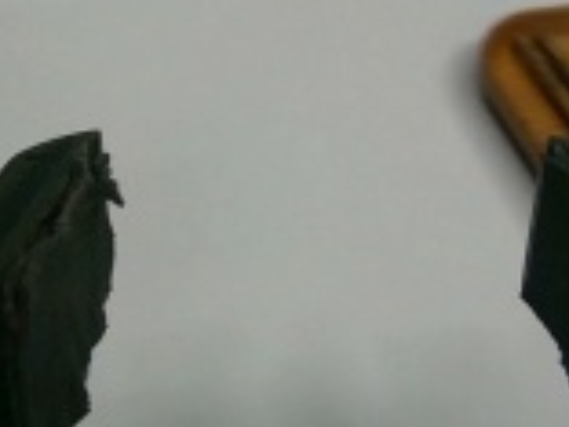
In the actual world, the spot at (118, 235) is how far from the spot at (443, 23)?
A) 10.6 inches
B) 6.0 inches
B)

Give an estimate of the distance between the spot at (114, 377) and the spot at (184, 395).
0.7 inches.

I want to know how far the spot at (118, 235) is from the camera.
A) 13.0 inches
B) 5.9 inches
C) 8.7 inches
C)

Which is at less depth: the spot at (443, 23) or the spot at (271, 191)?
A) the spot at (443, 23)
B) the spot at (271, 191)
B)

